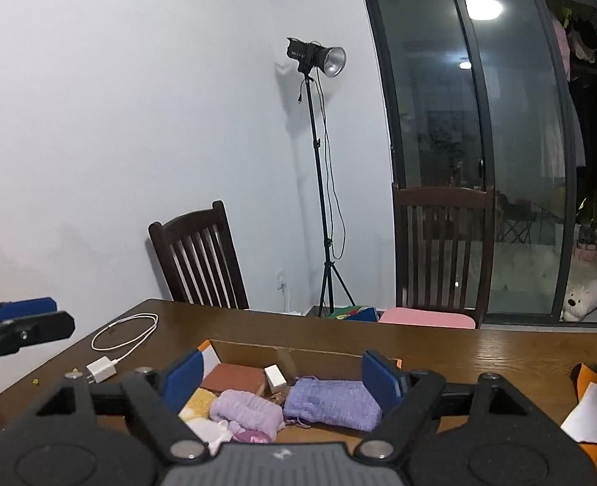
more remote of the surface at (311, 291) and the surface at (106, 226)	surface at (311, 291)
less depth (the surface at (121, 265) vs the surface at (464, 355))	surface at (464, 355)
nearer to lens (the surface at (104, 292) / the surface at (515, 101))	surface at (104, 292)
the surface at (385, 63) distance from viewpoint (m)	1.685
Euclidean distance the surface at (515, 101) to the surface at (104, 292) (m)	2.207
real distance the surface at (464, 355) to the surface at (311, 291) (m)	1.721
